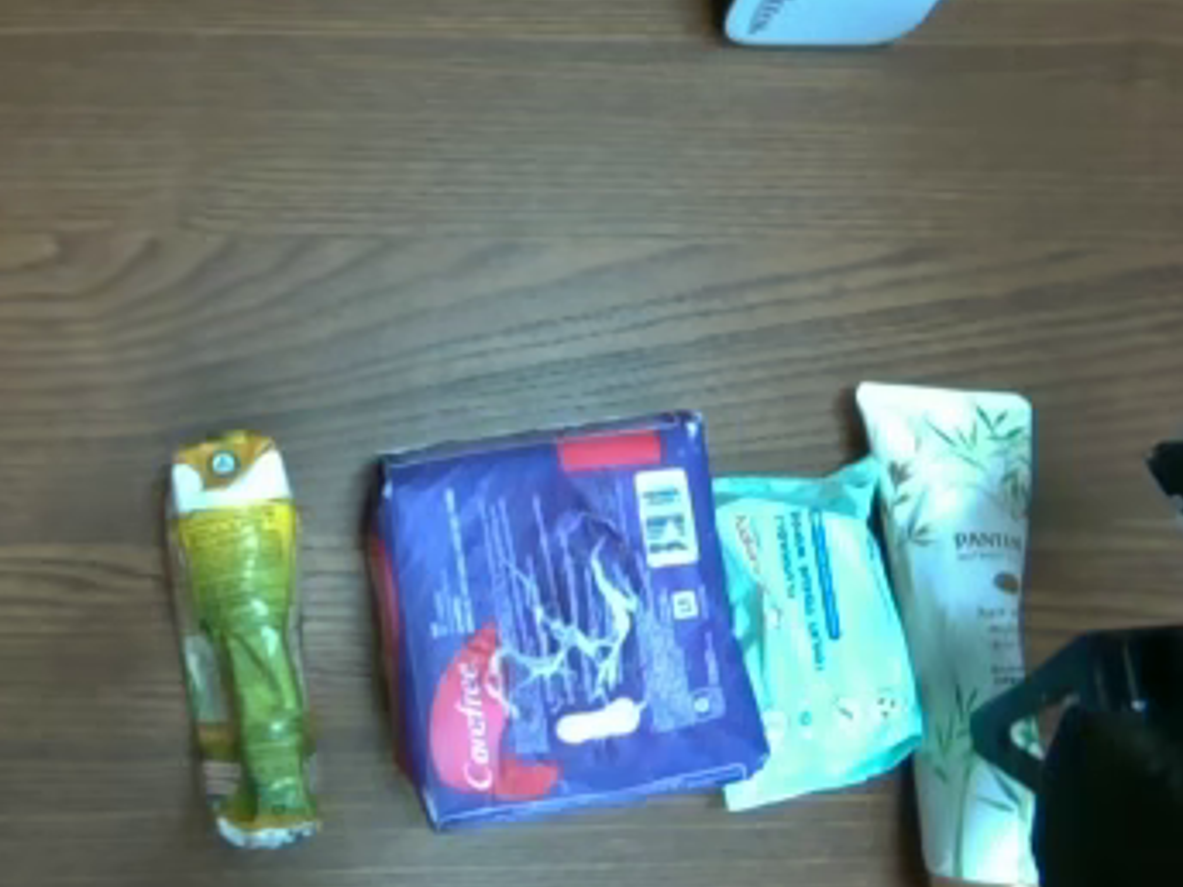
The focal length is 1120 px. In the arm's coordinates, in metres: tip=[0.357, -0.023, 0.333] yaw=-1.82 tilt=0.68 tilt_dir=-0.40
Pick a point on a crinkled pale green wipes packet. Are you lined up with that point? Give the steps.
Crinkled pale green wipes packet: pixel (806, 562)
Spot straight below the gripper: (320, 651)
Offset right in the image: about 0.180 m
Offset up in the image: about 0.034 m
Image right, in the arm's axes = (cos(yaw), sin(yaw)) = (cos(-1.82), sin(-1.82)) = (-0.247, -0.969)
Image up, in the arm's axes = (-sin(yaw), cos(yaw)) = (0.969, -0.247)
Move = offset right * image right + offset up * image up = 0.180 * (-0.247, -0.969) + 0.034 * (0.969, -0.247) = (-0.012, -0.183) m
Goal = tip + move = (0.357, -0.023) + (-0.012, -0.183) = (0.345, -0.206) m
Distance to move = sqrt((-0.012)^2 + (-0.183)^2) = 0.183 m
Lined up (within 0.02 m)? 0.183 >= 0.02, so no
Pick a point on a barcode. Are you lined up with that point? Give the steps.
Barcode: pixel (658, 486)
Spot straight below the gripper: (320, 651)
Offset right in the image: about 0.115 m
Offset up in the image: about 0.059 m
Image right, in the arm's axes = (cos(yaw), sin(yaw)) = (cos(-1.82), sin(-1.82)) = (-0.247, -0.969)
Image up, in the arm's axes = (-sin(yaw), cos(yaw)) = (0.969, -0.247)
Move = offset right * image right + offset up * image up = 0.115 * (-0.247, -0.969) + 0.059 * (0.969, -0.247) = (0.029, -0.126) m
Goal = tip + move = (0.357, -0.023) + (0.029, -0.126) = (0.386, -0.149) m
Distance to move = sqrt(0.029^2 + (-0.126)^2) = 0.129 m
Lined up (within 0.02 m)? 0.129 >= 0.02, so no
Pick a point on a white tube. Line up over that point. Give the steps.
White tube: pixel (950, 438)
Spot straight below the gripper: (320, 651)
Offset right in the image: about 0.247 m
Offset up in the image: about 0.084 m
Image right, in the arm's axes = (cos(yaw), sin(yaw)) = (cos(-1.82), sin(-1.82)) = (-0.247, -0.969)
Image up, in the arm's axes = (-sin(yaw), cos(yaw)) = (0.969, -0.247)
Move = offset right * image right + offset up * image up = 0.247 * (-0.247, -0.969) + 0.084 * (0.969, -0.247) = (0.020, -0.260) m
Goal = tip + move = (0.357, -0.023) + (0.020, -0.260) = (0.377, -0.283) m
Distance to move = sqrt(0.020^2 + (-0.260)^2) = 0.261 m
Already lined up (within 0.02 m)? 0.261 >= 0.02, so no
